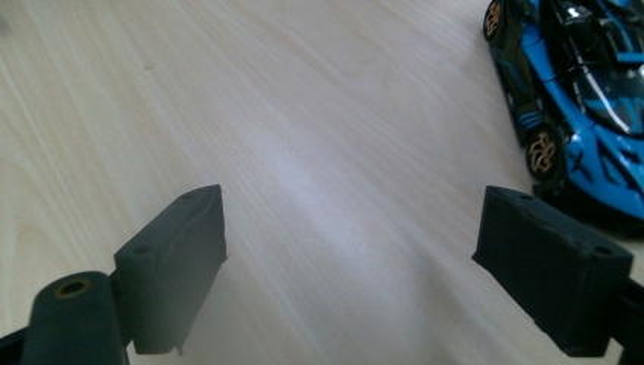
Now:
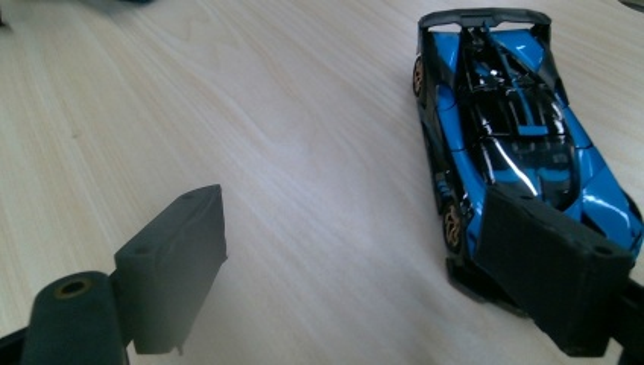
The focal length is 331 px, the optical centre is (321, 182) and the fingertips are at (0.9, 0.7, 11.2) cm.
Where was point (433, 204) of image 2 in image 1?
[513, 137]
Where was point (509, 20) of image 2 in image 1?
out of view
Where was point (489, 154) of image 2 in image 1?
[580, 85]
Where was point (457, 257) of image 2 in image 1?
[548, 182]
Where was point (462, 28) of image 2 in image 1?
out of view
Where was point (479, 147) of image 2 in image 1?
[572, 76]
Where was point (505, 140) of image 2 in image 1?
[600, 69]
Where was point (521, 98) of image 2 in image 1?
[619, 27]
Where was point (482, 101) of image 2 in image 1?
[574, 32]
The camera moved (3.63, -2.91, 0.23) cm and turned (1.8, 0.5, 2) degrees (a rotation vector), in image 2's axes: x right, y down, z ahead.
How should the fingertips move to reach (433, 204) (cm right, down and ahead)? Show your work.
Match in image 1: (513, 137)
Lens distortion: small
Without the rotation = (513, 137) rotated by (-1.8, -0.5, -2) degrees = (507, 141)
Parallax in x = 507 − 433 = 74 px
Pixels from centre = 507 − 321 = 186 px
Depth = (focal length × move right − pixels from centre × move ahead) ÷ parallax = (331 × 3.63 − 186 × 0.23) ÷ 74 = (1201.53 − 42.78) ÷ 74 = 1158.75 ÷ 74 = 15.7 cm
Right of the camera = (x − centre x) × depth ÷ focal length = (433 − 321) × 15.7 ÷ 331 = 5.3 cm
Down from the camera = (y − centre y) × depth ÷ focal length = (204 − 182) × 15.7 ÷ 331 = 1.0 cm
From the fingertips = (right, down, depth) − fingertips = (5.3, 1.0, 15.7) − (0.9, 0.7, 11.2) = (4.4, 0.3, 4.5) cm
Between the fingers? no
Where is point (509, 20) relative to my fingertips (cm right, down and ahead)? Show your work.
Match in image 1: out of view, so can't triangulate
Depth ≈ 16.9 cm
Right of the camera = (x − centre x) × depth ÷ focal length = (509 − 321) × 16.9 ÷ 331 = 9.6 cm
Down from the camera = (y − centre y) × depth ÷ focal length = (20 − 182) × 16.9 ÷ 331 = -8.3 cm
From the fingertips = (right, down, depth) − fingertips = (9.6, -8.3, 16.9) − (0.9, 0.7, 11.2) = (8.7, -9.0, 5.7) cm
Between the fingers? no
